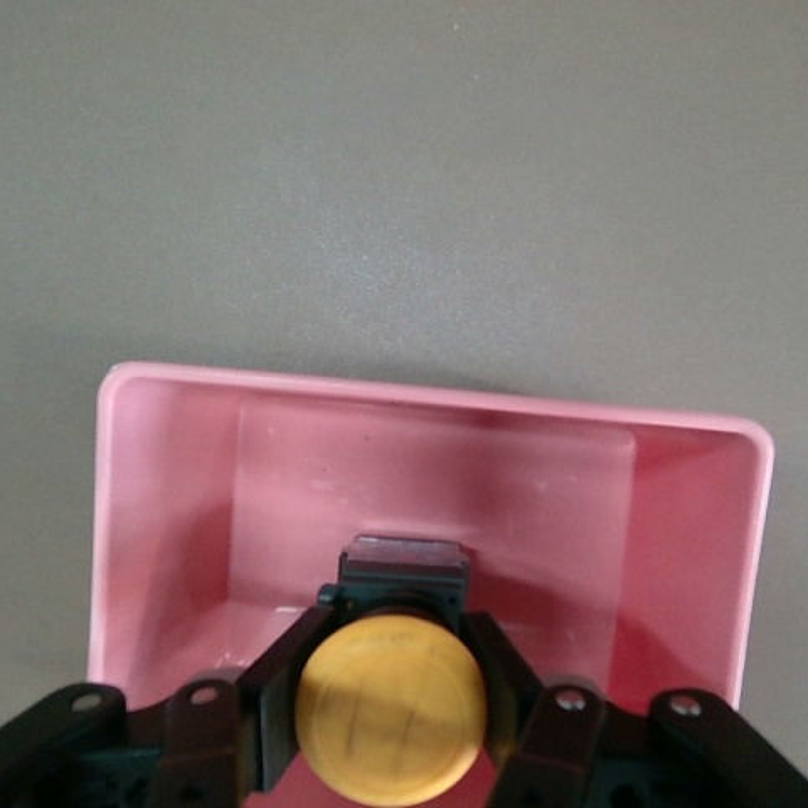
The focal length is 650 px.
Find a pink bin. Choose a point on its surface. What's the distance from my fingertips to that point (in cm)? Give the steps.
Where the fingertips would meet: at (404, 643), depth ≈ 16.4 cm
Pink bin: at (608, 522), depth ≈ 21.2 cm
Ahead = object depth − fingertip depth = 21.2 − 16.4 = 4.8 cm
Right of the fingertips ≈ 6.3 cm
Down from the fingertips ≈ -2.2 cm
Total distance = √(ahead² + right² + down²) = √(4.8² + 6.3² + (-2.2)²) = 8.2 cm
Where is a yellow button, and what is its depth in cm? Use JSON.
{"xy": [393, 702], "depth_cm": 12.7}
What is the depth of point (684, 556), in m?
0.18
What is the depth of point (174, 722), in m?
0.10
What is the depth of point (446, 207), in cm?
20.5
